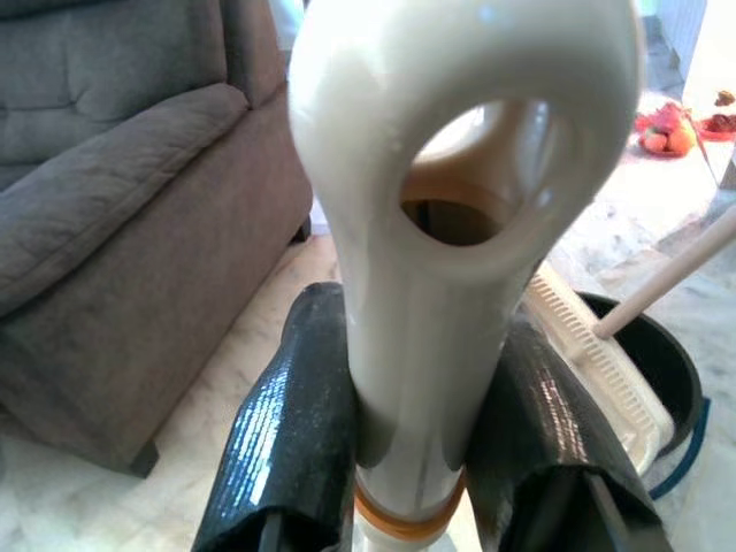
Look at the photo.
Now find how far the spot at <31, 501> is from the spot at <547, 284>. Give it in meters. 1.080
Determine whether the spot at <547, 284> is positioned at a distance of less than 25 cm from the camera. no
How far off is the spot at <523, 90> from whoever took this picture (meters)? 0.048
